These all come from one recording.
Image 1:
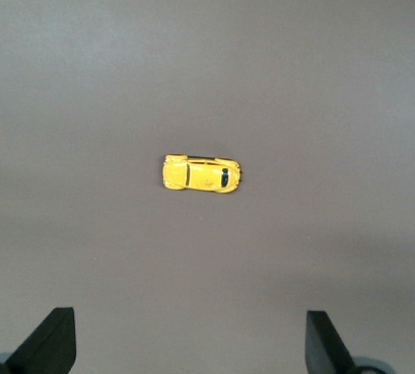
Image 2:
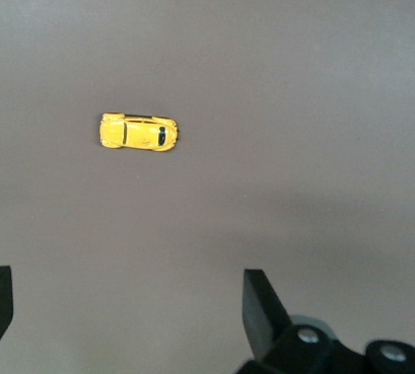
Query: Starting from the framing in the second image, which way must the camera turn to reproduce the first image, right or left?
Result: left
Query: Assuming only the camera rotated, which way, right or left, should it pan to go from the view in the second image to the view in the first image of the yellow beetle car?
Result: left
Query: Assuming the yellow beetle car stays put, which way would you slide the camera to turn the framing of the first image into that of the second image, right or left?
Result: right
